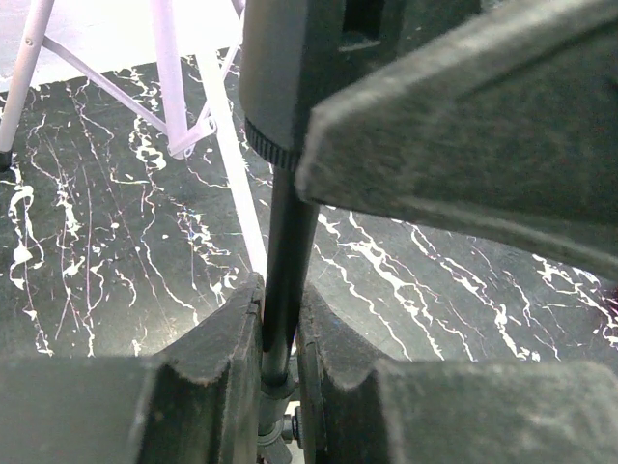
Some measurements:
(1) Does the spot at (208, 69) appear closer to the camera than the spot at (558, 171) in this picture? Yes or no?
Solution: No
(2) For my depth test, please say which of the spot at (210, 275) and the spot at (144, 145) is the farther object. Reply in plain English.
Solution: Between the spot at (144, 145) and the spot at (210, 275), the one that lies farther from the camera is the spot at (144, 145).
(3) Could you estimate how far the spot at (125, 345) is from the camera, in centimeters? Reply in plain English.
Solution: Measured from the camera, the spot at (125, 345) is 31.2 cm away.
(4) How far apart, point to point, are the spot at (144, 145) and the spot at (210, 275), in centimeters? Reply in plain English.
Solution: As the crow flies, the spot at (144, 145) to the spot at (210, 275) is 18.7 cm.
